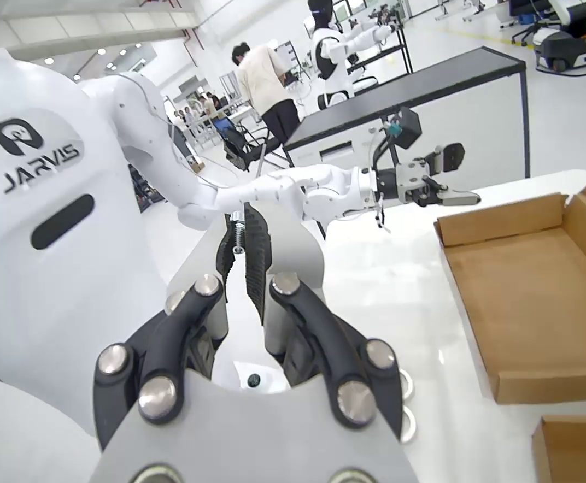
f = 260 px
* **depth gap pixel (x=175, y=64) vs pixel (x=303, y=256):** 5.60 metres
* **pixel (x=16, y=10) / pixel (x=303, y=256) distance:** 6.76 metres
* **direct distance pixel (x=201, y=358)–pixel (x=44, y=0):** 6.85 metres
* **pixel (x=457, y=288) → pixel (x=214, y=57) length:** 7.60 metres
